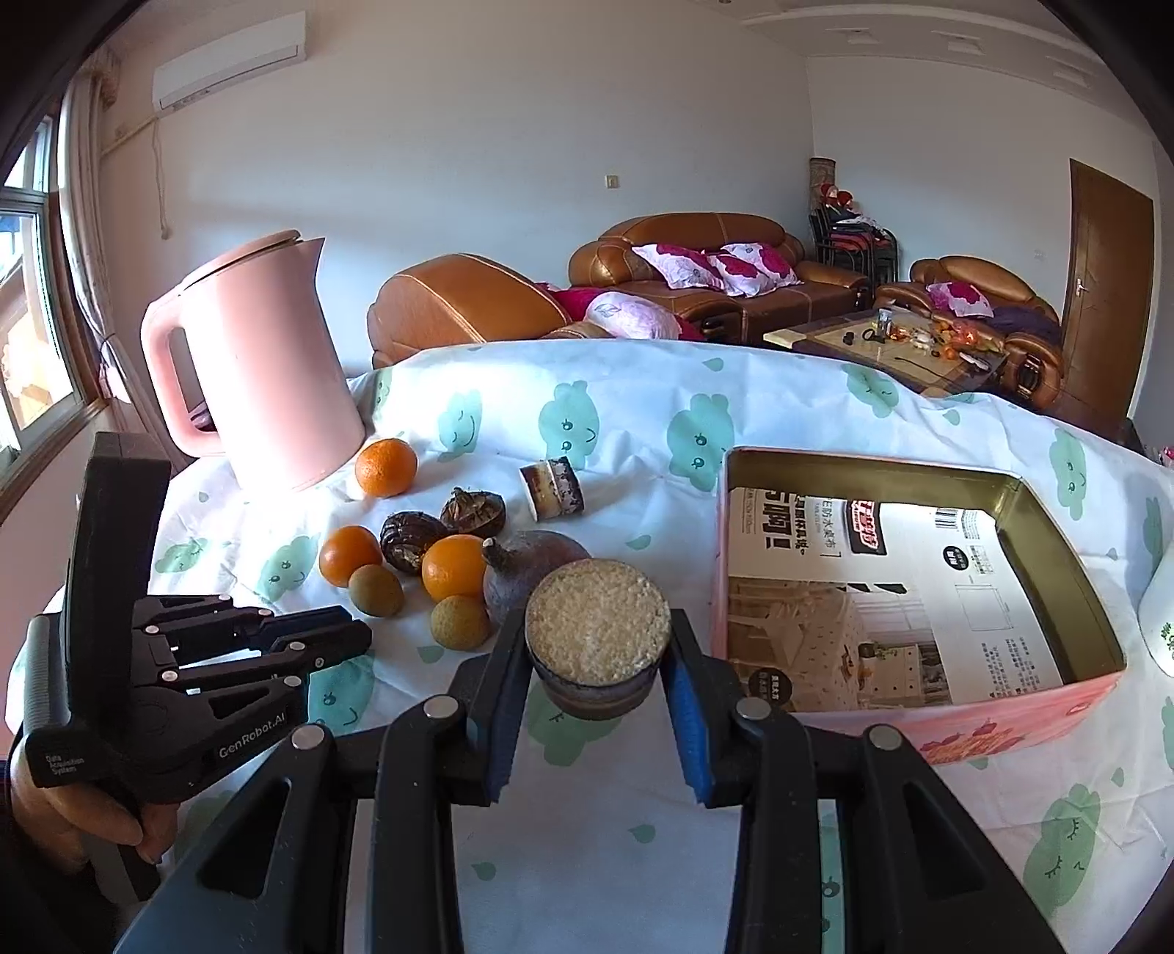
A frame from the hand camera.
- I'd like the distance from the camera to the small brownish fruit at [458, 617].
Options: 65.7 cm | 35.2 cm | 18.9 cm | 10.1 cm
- 18.9 cm
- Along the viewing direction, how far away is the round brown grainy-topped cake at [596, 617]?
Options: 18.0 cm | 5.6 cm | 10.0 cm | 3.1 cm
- 10.0 cm
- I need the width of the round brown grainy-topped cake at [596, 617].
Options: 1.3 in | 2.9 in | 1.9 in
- 1.3 in
